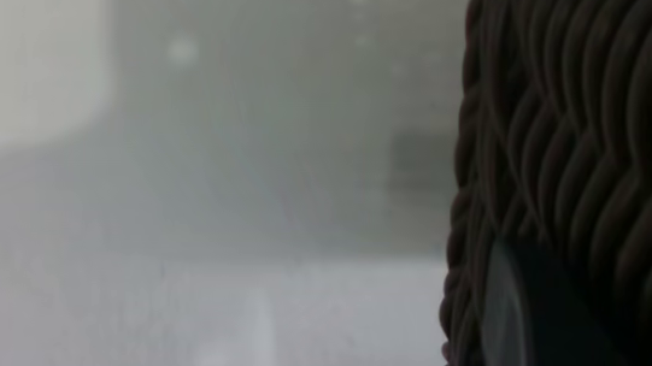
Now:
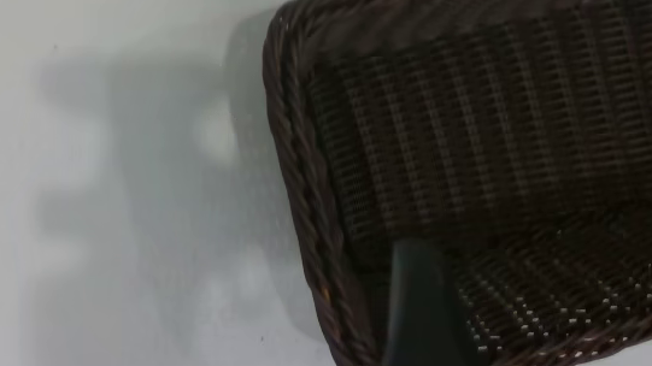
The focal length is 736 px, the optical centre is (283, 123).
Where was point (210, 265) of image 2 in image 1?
[200, 262]
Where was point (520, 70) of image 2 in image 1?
out of view
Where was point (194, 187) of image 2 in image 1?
[204, 116]
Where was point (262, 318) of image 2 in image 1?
out of view
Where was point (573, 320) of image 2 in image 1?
out of view
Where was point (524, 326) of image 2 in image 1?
out of view
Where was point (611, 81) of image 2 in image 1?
out of view
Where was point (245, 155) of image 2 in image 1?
[311, 79]
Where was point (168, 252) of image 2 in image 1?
[128, 224]
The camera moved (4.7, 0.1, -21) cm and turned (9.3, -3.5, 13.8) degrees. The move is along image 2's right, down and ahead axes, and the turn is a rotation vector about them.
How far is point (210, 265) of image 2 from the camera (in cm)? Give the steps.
Same point in image 1: (200, 262)
Lens distortion: small
With the camera's turn undone = (200, 262) rotated by (-9.3, 3.5, -13.8) degrees = (294, 400)
Parallax in y = 400 - 265 = 135 px
Pixels from centre = 400 - 123 = 277 px
Depth = (focal length * move down - pixels from centre * move ahead) / parallax = (736 * 0.1 - 277 * (-21)) / 135 = (73.6 - (-5817)) / 135 = 5890.6 / 135 = 43.6 cm
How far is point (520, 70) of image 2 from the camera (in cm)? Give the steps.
Same point in image 1: out of view, so can't triangulate
Depth: about 45.6 cm
